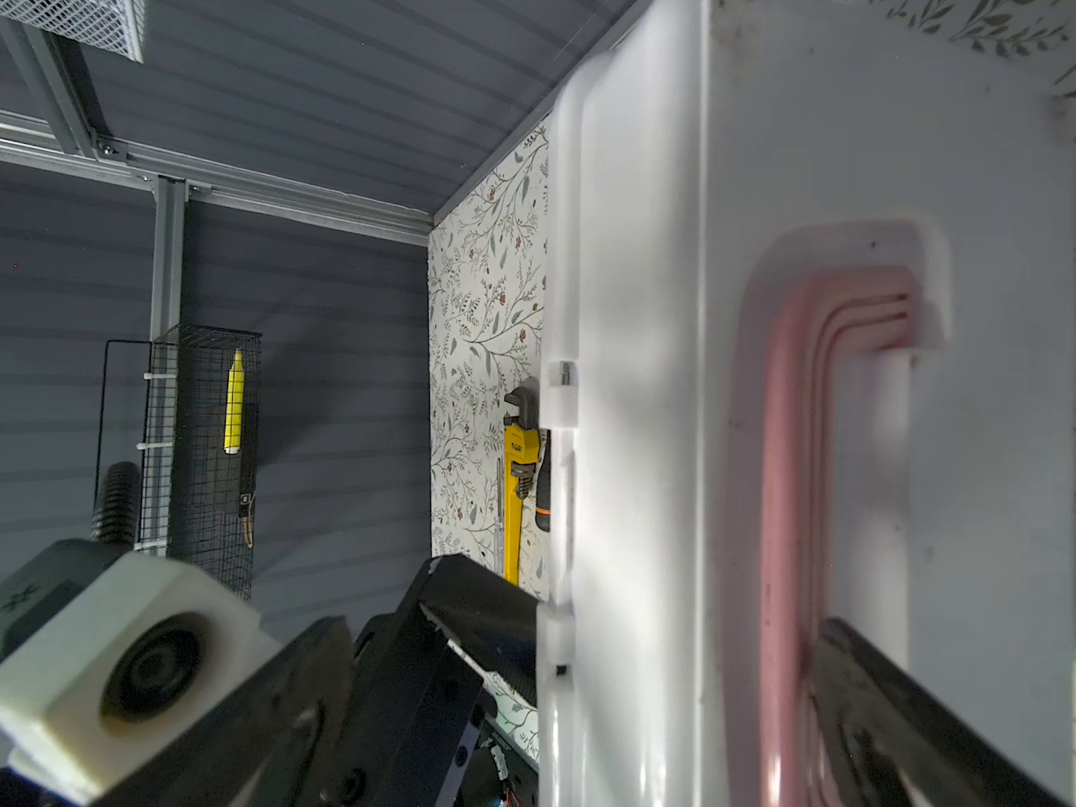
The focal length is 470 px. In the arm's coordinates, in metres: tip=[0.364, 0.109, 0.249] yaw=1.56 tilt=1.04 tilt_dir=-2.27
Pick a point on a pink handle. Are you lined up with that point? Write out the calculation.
Pink handle: pixel (849, 311)
Spot straight below the gripper: (616, 632)
Offset right in the image ≈ 0.037 m
Offset up in the image ≈ 0.064 m
Image right, in the arm's axes = (cos(yaw), sin(yaw)) = (cos(1.56), sin(1.56)) = (0.011, 1.000)
Image up, in the arm's axes = (-sin(yaw), cos(yaw)) = (-1.000, 0.011)
Move = offset right * image right + offset up * image up = 0.037 * (0.011, 1.000) + 0.064 * (-1.000, 0.011) = (-0.064, 0.038) m
Goal = tip + move = (0.364, 0.109) + (-0.064, 0.038) = (0.300, 0.147) m
Length of the move = sqrt((-0.064)^2 + 0.038^2) = 0.074 m
Lined up (within 0.02 m)? 0.074 >= 0.02, so no
